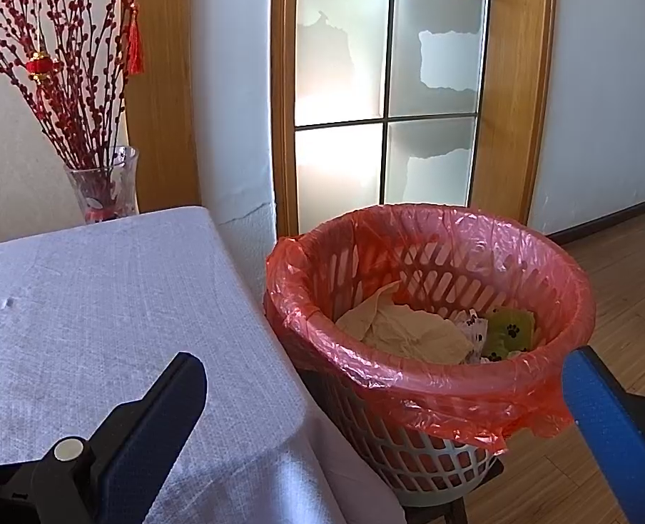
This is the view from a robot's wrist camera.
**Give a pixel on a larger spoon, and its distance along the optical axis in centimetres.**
Not in this picture.

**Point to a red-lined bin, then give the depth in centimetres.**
<429, 323>, 45.4cm

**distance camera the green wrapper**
46.0cm.

